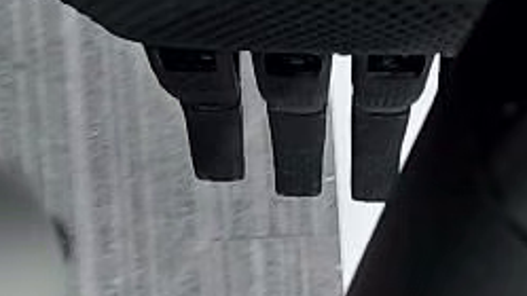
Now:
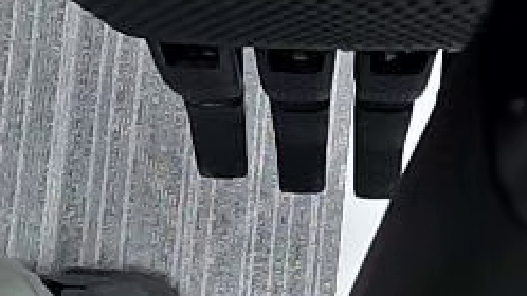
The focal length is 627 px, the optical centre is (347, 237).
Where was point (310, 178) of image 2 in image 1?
on the gripper
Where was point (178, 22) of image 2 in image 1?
on the gripper
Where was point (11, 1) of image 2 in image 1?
out of view
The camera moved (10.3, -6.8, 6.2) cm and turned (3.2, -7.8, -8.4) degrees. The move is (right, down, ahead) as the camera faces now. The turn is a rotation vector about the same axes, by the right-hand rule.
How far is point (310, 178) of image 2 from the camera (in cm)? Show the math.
Same point in image 1: it moves with the camera, so can't triangulate
Depth by eye ≈ 19.1 cm
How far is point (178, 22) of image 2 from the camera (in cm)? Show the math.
Same point in image 1: it moves with the camera, so can't triangulate
Depth by eye ≈ 8.1 cm
